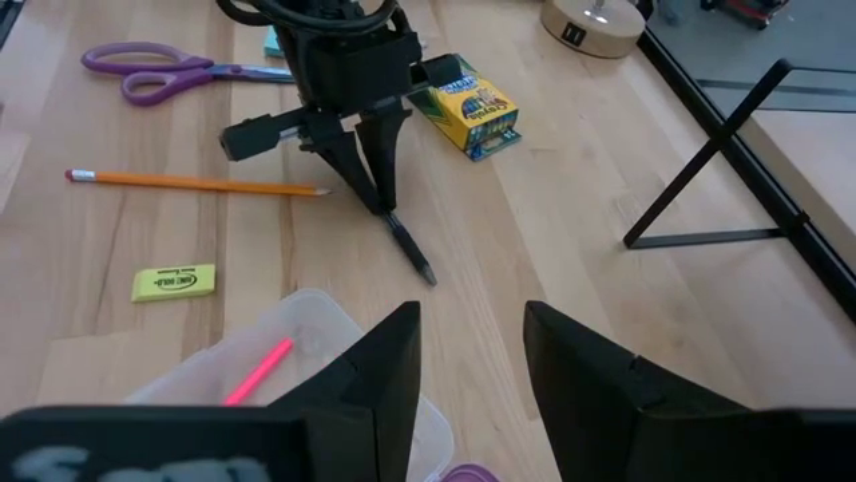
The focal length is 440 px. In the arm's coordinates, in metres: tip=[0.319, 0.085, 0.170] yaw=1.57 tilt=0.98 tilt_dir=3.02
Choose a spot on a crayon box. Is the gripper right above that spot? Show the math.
Crayon box: pixel (468, 107)
Where the gripper would land: (394, 448)
Offset right in the image ≈ 0.053 m
Offset up in the image ≈ 0.291 m
Image right, in the arm's axes = (cos(yaw), sin(yaw)) = (cos(1.57), sin(1.57)) = (0.001, 1.000)
Image up, in the arm's axes = (-sin(yaw), cos(yaw)) = (-1.000, 0.001)
Move = offset right · image right + offset up · image up = 0.053 · (0.001, 1.000) + 0.291 · (-1.000, 0.001) = (-0.291, 0.053) m
Goal = tip + move = (0.319, 0.085) + (-0.291, 0.053) = (0.028, 0.138) m
Distance to move = √((-0.291)² + 0.053²) = 0.296 m
Lined up (within 0.02 m)? 0.296 ≥ 0.02, so no
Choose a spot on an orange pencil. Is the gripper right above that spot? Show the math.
Orange pencil: pixel (75, 174)
Where the gripper would land: (394, 448)
Offset right in the image ≈ -0.241 m
Offset up in the image ≈ 0.170 m
Image right, in the arm's axes = (cos(yaw), sin(yaw)) = (cos(1.57), sin(1.57)) = (0.001, 1.000)
Image up, in the arm's axes = (-sin(yaw), cos(yaw)) = (-1.000, 0.001)
Move = offset right · image right + offset up · image up = -0.241 · (0.001, 1.000) + 0.170 · (-1.000, 0.001) = (-0.170, -0.241) m
Goal = tip + move = (0.319, 0.085) + (-0.170, -0.241) = (0.149, -0.156) m
Distance to move = √((-0.170)² + (-0.241)²) = 0.295 m
Lined up (within 0.02 m)? 0.295 ≥ 0.02, so no
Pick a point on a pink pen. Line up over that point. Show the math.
Pink pen: pixel (281, 350)
Where the gripper would land: (394, 448)
Offset right in the image ≈ -0.074 m
Offset up in the image ≈ 0.054 m
Image right, in the arm's axes = (cos(yaw), sin(yaw)) = (cos(1.57), sin(1.57)) = (0.001, 1.000)
Image up, in the arm's axes = (-sin(yaw), cos(yaw)) = (-1.000, 0.001)
Move = offset right · image right + offset up · image up = -0.074 · (0.001, 1.000) + 0.054 · (-1.000, 0.001) = (-0.054, -0.074) m
Goal = tip + move = (0.319, 0.085) + (-0.054, -0.074) = (0.265, 0.011) m
Distance to move = √((-0.054)² + (-0.074)²) = 0.092 m
Lined up to begin with (within 0.02 m)? 0.092 ≥ 0.02, so no
